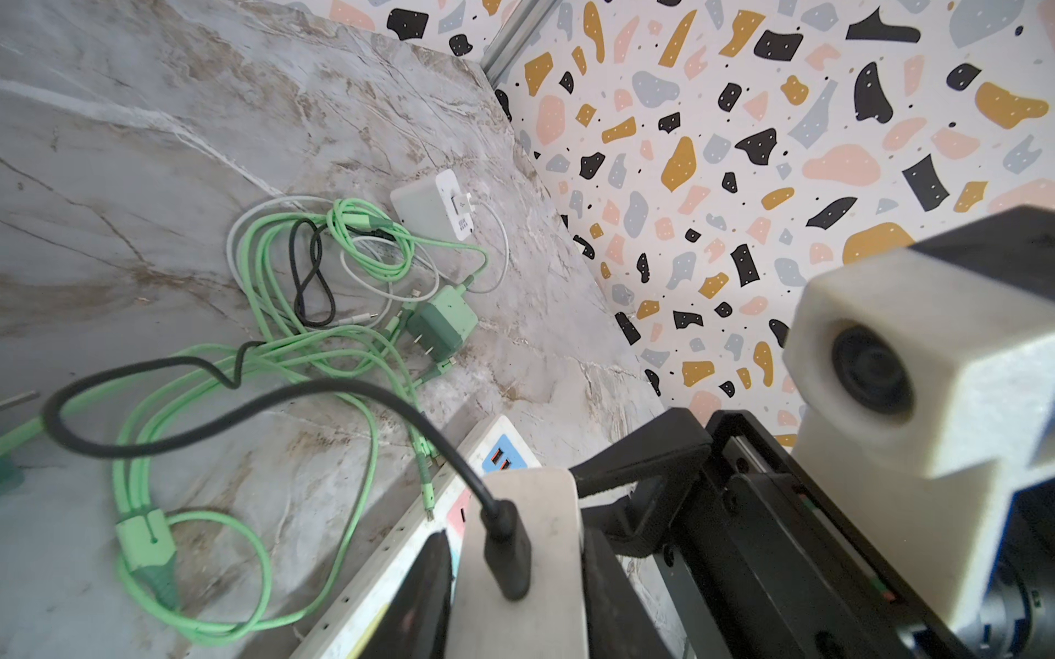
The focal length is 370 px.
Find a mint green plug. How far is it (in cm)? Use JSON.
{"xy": [447, 322], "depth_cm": 29.0}
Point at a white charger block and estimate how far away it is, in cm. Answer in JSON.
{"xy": [434, 205], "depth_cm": 29.4}
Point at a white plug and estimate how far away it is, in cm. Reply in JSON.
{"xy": [548, 570], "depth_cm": 8.9}
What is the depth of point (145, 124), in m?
0.215
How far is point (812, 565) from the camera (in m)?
0.099
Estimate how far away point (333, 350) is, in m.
0.248
